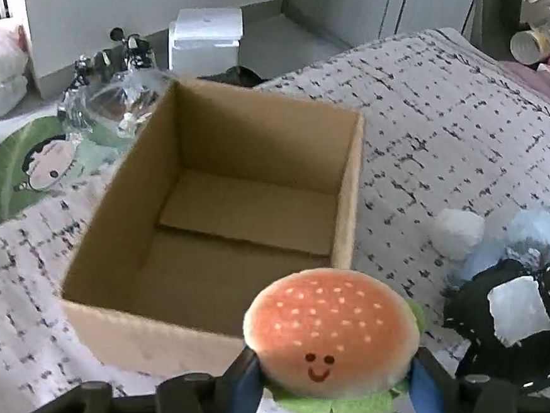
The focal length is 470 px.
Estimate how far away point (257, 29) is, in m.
1.50
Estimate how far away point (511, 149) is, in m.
0.50
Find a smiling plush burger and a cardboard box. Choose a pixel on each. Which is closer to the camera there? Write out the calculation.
Smiling plush burger: at (327, 332), depth ≈ 11.6 cm
Cardboard box: at (236, 191), depth ≈ 39.6 cm
Compare the depths: 11.6 < 39.6
Answer: smiling plush burger
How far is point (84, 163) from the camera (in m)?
0.98
